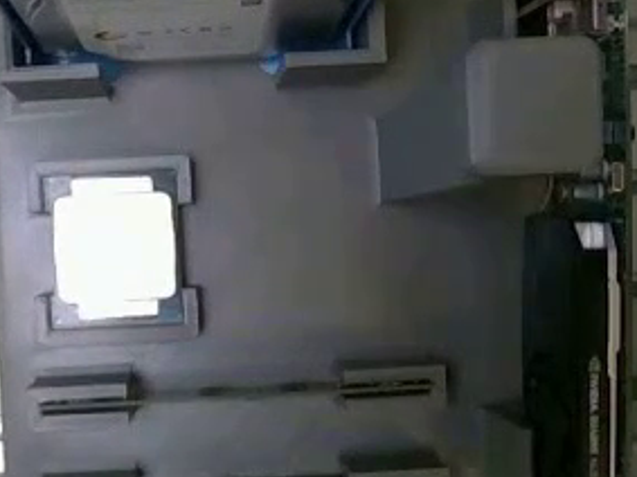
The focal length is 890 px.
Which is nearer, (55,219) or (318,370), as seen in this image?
(55,219)

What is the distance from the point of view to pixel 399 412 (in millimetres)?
332

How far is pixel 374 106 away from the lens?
0.332 meters

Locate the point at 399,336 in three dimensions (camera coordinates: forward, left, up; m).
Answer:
(0.332, -0.029, -0.036)

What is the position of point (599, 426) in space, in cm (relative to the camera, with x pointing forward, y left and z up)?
(26.8, -8.1, -5.5)

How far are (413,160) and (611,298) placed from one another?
6.9cm

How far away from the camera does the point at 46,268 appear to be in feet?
1.028

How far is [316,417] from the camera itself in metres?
0.328

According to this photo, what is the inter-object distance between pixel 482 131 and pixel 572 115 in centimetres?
1.9

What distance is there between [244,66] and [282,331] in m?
0.098

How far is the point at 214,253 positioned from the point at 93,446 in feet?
0.277

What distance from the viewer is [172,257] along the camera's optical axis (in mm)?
308

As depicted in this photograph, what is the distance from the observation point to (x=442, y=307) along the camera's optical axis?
33.5cm

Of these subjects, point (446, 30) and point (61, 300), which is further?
point (446, 30)

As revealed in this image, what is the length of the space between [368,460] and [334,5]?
16.0 cm

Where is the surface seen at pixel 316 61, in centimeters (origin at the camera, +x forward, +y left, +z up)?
(29.2, 0.1, 5.7)

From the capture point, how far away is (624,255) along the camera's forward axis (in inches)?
10.44

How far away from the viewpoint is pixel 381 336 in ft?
1.087

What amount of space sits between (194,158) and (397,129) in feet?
0.245

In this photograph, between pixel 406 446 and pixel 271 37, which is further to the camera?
pixel 406 446

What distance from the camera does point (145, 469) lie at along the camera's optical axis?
0.320m
